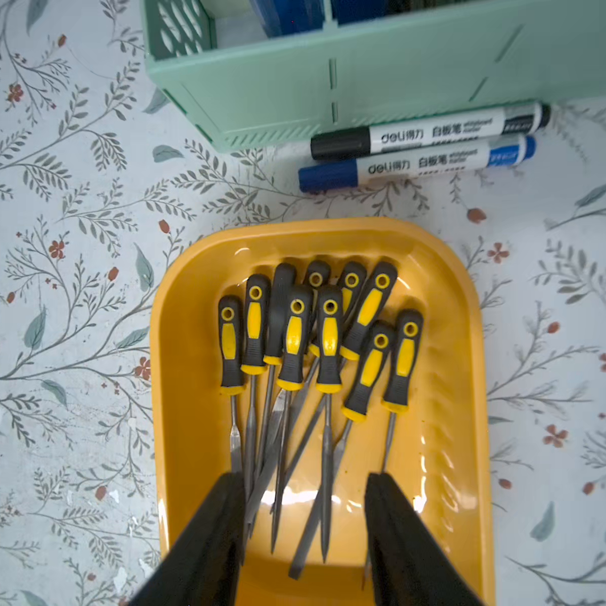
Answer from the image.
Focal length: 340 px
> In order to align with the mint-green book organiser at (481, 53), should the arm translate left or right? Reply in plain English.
I'm going with right.
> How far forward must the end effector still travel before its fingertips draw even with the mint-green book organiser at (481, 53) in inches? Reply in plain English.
About 5.1 inches, forward only.
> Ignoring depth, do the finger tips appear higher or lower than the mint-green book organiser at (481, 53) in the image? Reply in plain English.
The finger tips are lower in the image.
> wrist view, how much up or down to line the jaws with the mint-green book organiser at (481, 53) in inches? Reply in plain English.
About 4.4 inches up.
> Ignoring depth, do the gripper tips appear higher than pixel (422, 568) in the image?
Yes.
